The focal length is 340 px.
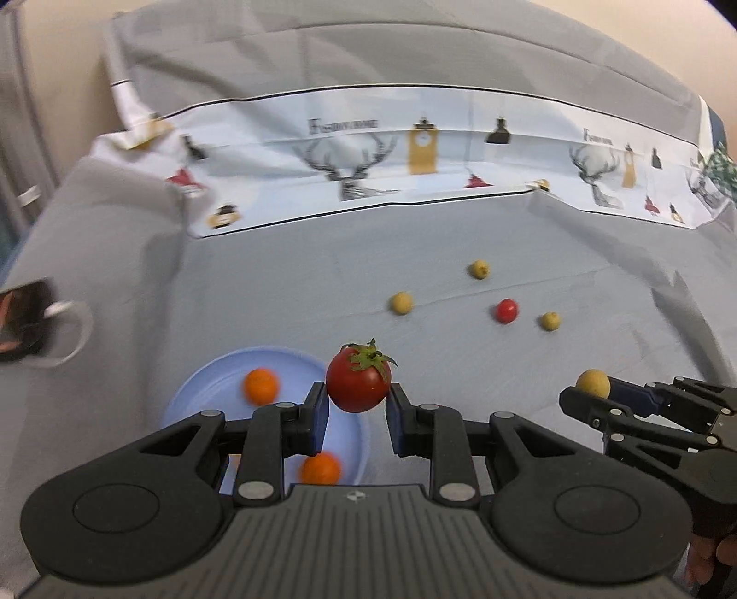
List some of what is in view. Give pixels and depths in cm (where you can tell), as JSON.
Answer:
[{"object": "white printed band", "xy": [460, 152]}, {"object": "grey woven cloth", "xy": [286, 286], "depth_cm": 45.3}, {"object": "glossy red tomato", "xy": [358, 384], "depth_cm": 13.3}, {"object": "pale blue round plate", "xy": [216, 382], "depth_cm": 33.4}]

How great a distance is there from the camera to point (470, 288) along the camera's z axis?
0.464 meters

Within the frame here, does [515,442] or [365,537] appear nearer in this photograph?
[365,537]

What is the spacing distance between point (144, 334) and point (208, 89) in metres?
0.434

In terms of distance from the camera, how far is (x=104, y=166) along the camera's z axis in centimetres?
30.3

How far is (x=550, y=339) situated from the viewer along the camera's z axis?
410 millimetres

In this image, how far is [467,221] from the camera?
557 millimetres

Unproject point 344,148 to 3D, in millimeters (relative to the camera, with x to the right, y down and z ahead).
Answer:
(-30, -298, 592)

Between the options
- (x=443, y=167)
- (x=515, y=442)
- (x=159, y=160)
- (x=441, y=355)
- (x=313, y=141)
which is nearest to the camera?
(x=515, y=442)

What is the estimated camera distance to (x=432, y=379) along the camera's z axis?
0.372m

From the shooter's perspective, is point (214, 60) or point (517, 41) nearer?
point (214, 60)

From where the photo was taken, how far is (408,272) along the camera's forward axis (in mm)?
480

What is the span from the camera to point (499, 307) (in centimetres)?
42.5

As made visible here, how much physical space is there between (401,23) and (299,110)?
0.253 metres

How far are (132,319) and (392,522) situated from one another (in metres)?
0.349

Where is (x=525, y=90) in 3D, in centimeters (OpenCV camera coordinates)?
(34.1, -44.7, 54.0)

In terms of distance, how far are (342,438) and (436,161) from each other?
0.564 m

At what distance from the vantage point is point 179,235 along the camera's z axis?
431mm
